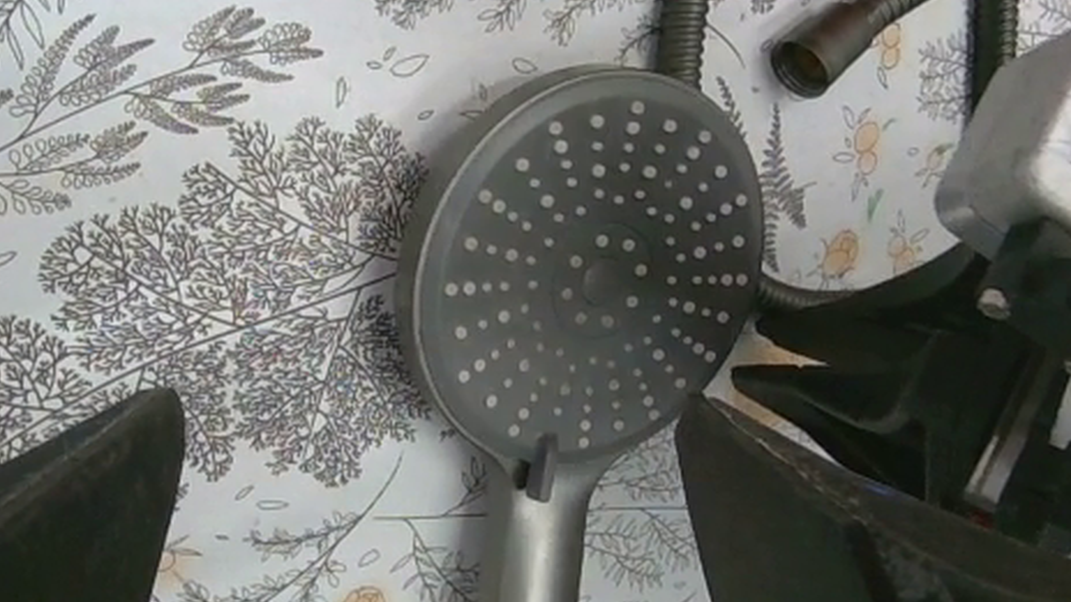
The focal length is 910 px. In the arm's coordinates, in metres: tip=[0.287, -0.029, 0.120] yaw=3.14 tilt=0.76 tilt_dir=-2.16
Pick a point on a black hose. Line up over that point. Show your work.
Black hose: pixel (809, 61)
Spot straight below the gripper: (249, 282)
Gap right in the image ≈ 0.182 m
Gap up in the image ≈ 0.057 m
Image right, in the arm's axes = (cos(yaw), sin(yaw)) = (cos(3.14), sin(3.14)) = (-1.000, 0.002)
Image up, in the arm's axes = (-sin(yaw), cos(yaw)) = (-0.002, -1.000)
Move = gap right × image right + gap up × image up = 0.182 × (-1.000, 0.002) + 0.057 × (-0.002, -1.000) = (-0.182, -0.057) m
Target = tip + move = (0.287, -0.029) + (-0.182, -0.057) = (0.105, -0.086) m
Distance to move = √((-0.182)² + (-0.057)²) = 0.191 m
Lined up to begin with (within 0.02 m)? 0.191 ≥ 0.02, so no
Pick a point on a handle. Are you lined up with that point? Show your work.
Handle: pixel (536, 517)
Spot straight below the gripper: (249, 282)
Gap right in the image ≈ 0.077 m
Gap up in the image ≈ -0.077 m
Image right, in the arm's axes = (cos(yaw), sin(yaw)) = (cos(3.14), sin(3.14)) = (-1.000, 0.002)
Image up, in the arm's axes = (-sin(yaw), cos(yaw)) = (-0.002, -1.000)
Move = gap right × image right + gap up × image up = 0.077 × (-1.000, 0.002) + (-0.077) × (-0.002, -1.000) = (-0.077, 0.077) m
Target = tip + move = (0.287, -0.029) + (-0.077, 0.077) = (0.210, 0.048) m
Distance to move = √((-0.077)² + 0.077²) = 0.109 m
Lined up (within 0.02 m)? 0.109 ≥ 0.02, so no
